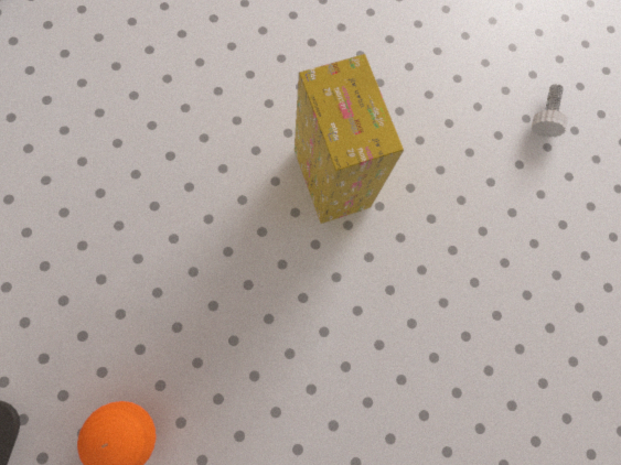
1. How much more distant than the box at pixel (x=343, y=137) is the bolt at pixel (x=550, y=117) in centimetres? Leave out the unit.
16.8
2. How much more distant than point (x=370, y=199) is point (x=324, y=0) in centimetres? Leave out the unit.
10.0
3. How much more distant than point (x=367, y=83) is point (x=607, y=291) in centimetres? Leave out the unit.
14.6
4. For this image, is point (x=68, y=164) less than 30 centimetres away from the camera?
No
